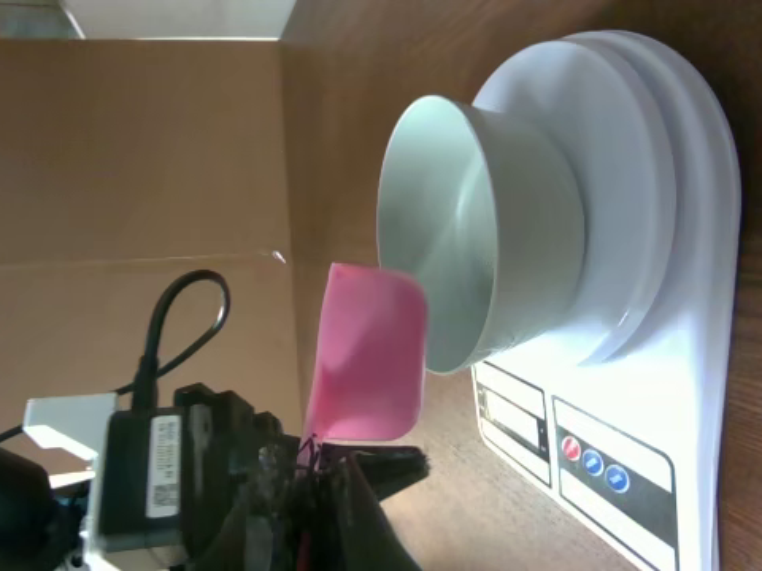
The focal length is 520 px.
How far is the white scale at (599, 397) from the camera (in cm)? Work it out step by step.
Real span ≈ 21.6 cm
Edge pixels: (607, 32), (607, 541)
Span in pixels = 541 − 32 = 509 px
Depth = focal length × real span / span in pixels = 520 × 21.6 / 509 = 22.1 cm
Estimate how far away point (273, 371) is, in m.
1.040
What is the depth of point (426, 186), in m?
0.274
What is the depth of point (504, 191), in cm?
17.4
